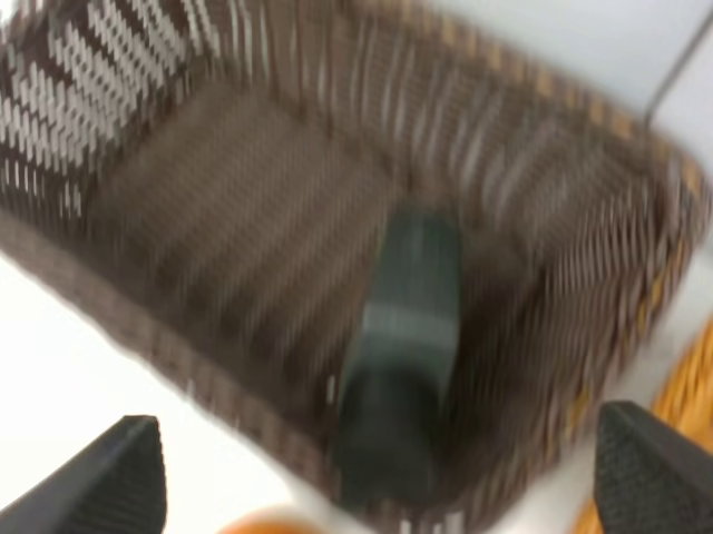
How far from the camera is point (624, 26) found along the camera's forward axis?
0.393 meters

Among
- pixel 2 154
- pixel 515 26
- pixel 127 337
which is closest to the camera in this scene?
pixel 127 337

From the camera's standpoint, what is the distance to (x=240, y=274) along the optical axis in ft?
1.181

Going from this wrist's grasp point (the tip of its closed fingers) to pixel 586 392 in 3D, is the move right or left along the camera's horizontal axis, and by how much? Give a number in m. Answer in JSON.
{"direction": "right", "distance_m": 0.079}

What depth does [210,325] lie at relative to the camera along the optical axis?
0.352 metres

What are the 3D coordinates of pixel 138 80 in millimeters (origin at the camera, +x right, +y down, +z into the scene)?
(-120, -103, 373)

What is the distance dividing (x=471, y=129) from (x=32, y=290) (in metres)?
0.245

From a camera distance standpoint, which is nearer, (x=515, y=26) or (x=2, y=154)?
(x=2, y=154)

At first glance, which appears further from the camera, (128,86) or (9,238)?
(128,86)

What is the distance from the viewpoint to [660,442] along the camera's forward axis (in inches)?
3.90

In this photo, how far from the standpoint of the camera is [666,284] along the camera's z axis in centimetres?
25.6

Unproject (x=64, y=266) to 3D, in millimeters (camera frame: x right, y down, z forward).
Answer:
(-118, -1, 275)

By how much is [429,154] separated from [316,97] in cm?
7.0

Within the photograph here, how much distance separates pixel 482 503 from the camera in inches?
9.26

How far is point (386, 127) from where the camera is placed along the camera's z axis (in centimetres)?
36.1

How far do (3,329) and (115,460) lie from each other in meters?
0.303

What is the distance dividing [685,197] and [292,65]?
0.208 meters

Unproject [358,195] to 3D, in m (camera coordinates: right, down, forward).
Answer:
(0.000, -0.041, 0.372)

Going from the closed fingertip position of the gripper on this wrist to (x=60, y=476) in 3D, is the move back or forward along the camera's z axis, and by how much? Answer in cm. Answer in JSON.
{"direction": "back", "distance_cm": 2.5}

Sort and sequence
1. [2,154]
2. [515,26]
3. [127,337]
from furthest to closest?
[515,26] > [2,154] > [127,337]

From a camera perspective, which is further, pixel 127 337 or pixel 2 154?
pixel 2 154

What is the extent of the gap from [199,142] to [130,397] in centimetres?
14.4

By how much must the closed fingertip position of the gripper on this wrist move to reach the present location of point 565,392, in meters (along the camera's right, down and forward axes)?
(0.073, 0.015, 0.129)

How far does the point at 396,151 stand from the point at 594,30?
0.136 meters

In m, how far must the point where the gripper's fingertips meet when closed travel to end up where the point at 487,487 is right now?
0.133

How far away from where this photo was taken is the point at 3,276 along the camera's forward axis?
36.9cm

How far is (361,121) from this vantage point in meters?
0.367
